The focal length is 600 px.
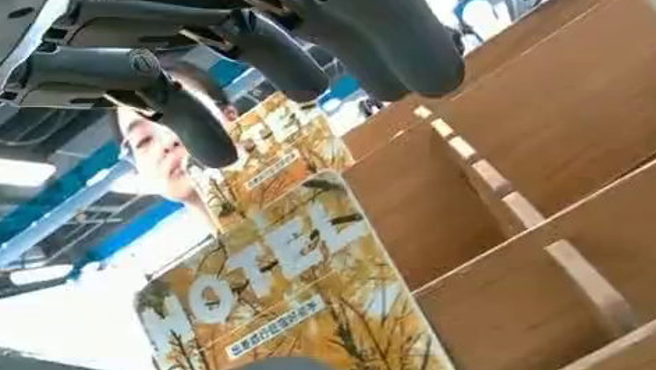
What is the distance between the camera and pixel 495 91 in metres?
0.206

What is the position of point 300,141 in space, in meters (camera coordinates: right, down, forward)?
(-0.010, -0.015, 0.217)

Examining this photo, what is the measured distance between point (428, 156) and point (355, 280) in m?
0.091

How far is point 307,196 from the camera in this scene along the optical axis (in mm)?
127

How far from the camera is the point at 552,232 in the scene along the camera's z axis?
0.111 meters

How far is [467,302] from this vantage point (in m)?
0.115

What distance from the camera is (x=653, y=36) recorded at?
0.659ft

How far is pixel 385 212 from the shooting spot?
204 mm

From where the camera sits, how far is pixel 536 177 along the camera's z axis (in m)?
0.204

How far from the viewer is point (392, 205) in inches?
8.05

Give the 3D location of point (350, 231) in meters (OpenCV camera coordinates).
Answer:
(0.005, 0.010, 0.124)
